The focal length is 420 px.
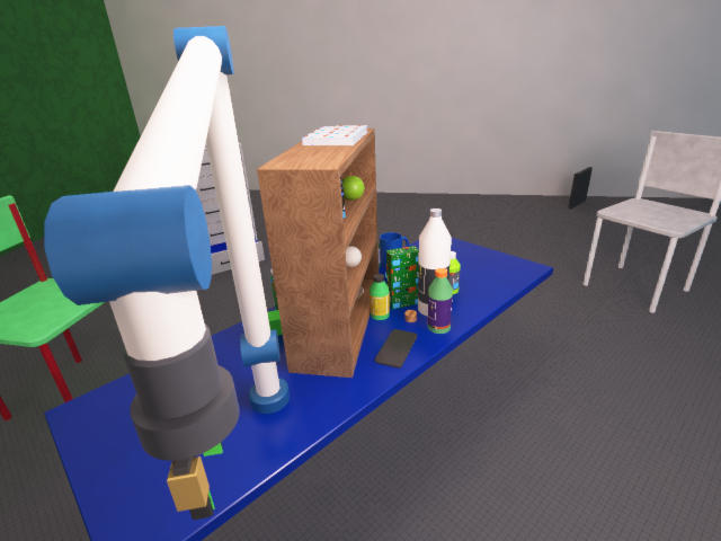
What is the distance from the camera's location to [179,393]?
0.285 metres

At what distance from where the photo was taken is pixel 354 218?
3.375ft

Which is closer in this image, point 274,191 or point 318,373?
point 274,191

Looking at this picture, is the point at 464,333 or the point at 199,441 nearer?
the point at 199,441

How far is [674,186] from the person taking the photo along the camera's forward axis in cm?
236.8

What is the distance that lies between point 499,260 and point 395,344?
2.099 feet

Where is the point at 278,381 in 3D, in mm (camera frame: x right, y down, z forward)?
(-183, 248, 948)

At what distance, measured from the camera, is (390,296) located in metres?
1.280

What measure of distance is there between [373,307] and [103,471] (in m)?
0.728

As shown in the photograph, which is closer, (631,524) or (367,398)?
(367,398)

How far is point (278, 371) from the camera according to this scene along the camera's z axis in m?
1.055

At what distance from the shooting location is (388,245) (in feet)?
4.877

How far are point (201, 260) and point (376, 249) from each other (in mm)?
1119

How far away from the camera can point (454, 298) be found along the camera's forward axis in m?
1.329

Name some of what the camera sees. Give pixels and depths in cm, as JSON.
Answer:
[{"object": "bottle", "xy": [379, 298], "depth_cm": 120.4}, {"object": "phone", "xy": [395, 348], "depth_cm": 110.0}]

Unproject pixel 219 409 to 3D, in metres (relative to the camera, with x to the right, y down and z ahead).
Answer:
(-0.101, 0.099, 0.302)

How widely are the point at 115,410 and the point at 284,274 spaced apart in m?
0.498

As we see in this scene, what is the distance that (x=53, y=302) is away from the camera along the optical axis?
1.733 m
